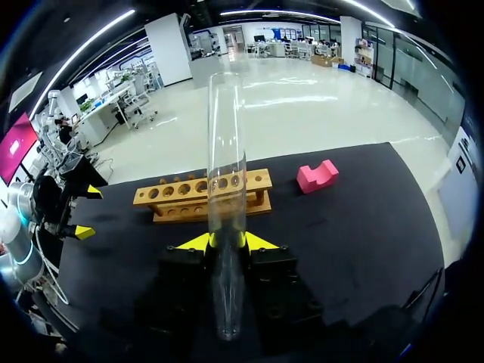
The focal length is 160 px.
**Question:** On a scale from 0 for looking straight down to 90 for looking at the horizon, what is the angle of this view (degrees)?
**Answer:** approx. 39°

